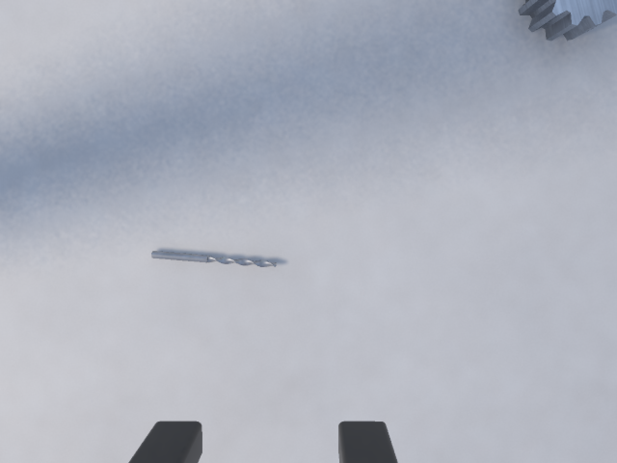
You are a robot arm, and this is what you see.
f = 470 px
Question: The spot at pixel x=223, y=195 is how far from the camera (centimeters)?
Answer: Around 22.0 centimeters.

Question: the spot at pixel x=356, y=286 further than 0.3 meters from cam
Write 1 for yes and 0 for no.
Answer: 0

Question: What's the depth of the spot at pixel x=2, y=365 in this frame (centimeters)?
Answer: Somewhere near 22.9 centimeters.

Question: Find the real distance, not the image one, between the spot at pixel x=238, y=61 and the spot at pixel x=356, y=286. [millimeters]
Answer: roughly 117 millimeters

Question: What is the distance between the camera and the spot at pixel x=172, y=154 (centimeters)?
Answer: That's 21.9 centimeters.

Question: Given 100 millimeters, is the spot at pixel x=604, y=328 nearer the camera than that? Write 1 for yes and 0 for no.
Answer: 0

